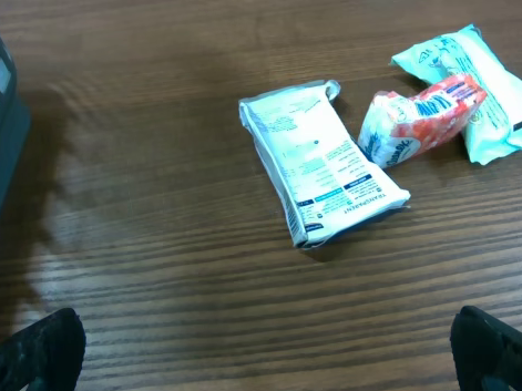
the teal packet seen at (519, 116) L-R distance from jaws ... Right: 17 centimetres
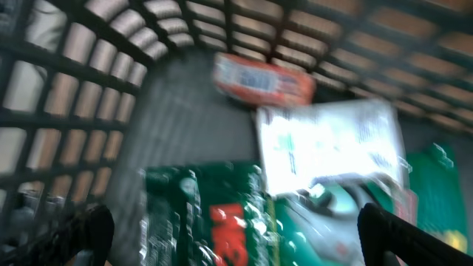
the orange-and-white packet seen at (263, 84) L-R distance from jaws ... Right: 2 centimetres
